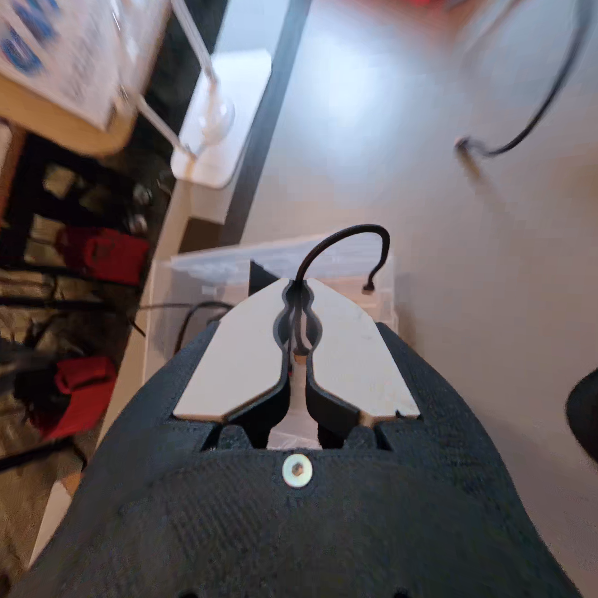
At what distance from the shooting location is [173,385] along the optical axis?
0.233ft

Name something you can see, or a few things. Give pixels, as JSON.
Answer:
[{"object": "cable", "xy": [340, 234]}, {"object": "clear bin", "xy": [323, 258]}]

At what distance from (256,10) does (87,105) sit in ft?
1.20

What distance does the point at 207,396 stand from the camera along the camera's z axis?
68 mm

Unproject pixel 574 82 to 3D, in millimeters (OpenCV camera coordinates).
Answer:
(264, -207, 240)

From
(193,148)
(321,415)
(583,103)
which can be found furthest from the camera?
(193,148)

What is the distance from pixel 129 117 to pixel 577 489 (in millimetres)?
594

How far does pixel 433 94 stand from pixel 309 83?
0.597 feet

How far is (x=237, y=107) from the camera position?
430mm

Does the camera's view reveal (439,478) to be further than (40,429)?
No

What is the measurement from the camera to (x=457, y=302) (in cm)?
26.5

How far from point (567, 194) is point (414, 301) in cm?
16.5

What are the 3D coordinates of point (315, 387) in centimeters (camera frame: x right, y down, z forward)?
(0.5, 2.5, 7.1)

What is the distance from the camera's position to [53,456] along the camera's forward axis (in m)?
1.89

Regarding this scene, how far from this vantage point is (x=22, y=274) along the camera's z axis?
253.0cm

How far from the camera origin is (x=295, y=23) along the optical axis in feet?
1.30

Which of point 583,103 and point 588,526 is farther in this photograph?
point 583,103

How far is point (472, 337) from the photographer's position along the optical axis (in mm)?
256
